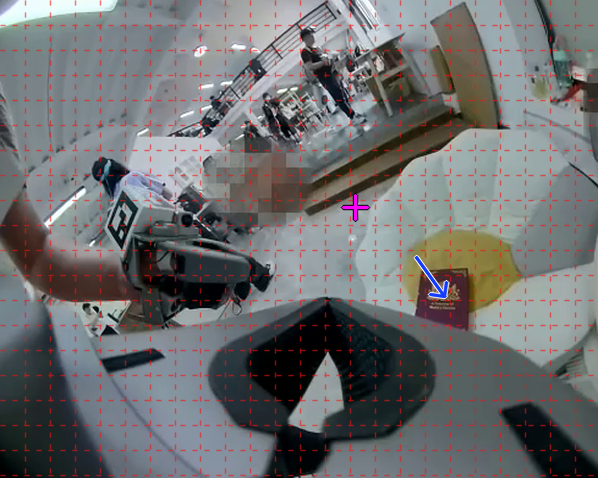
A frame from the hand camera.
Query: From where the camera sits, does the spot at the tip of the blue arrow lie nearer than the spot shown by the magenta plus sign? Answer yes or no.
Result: Yes
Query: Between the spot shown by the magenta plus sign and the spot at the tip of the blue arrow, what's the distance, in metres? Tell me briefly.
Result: Looks like 1.21 m.
